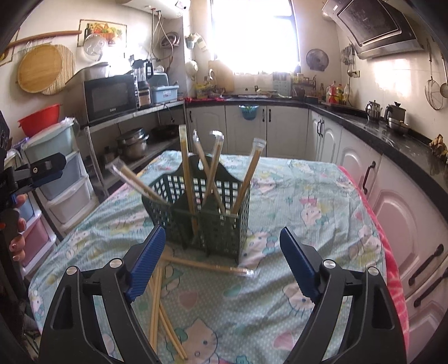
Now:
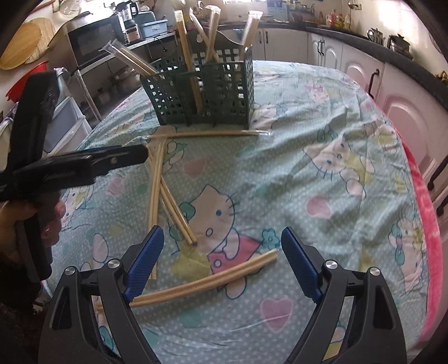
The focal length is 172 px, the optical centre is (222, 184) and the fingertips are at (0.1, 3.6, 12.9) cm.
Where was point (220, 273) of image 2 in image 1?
out of view
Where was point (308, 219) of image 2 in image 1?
[272, 352]
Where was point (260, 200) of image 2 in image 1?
[238, 337]
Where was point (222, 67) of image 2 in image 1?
[219, 217]
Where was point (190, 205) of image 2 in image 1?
[183, 331]
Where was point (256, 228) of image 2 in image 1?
[232, 355]
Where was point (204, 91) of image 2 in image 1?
[200, 229]
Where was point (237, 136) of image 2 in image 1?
[227, 274]
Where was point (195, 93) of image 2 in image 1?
[193, 223]
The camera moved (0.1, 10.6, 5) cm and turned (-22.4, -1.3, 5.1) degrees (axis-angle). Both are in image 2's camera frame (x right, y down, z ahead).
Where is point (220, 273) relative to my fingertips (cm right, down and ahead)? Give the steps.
Same point in image 1: out of view, so can't triangulate
Estimated depth ≈ 13.4 cm
Right of the camera ≈ -0.2 cm
Down from the camera ≈ 7.7 cm
From the fingertips = (right, down, depth) - fingertips = (-0.2, 7.7, 13.4) - (0.1, 3.6, 12.9) = (-0.3, 4.1, 0.5) cm
Between the fingers? no
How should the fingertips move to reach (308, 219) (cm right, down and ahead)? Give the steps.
Same point in image 1: (272, 352)
Lens distortion: too large to triangulate
Estimated depth ≈ 15.4 cm
Right of the camera ≈ 8.5 cm
Down from the camera ≈ 3.5 cm
From the fingertips = (right, down, depth) - fingertips = (8.5, 3.5, 15.4) - (0.1, 3.6, 12.9) = (8.4, -0.1, 2.5) cm
Between the fingers? no
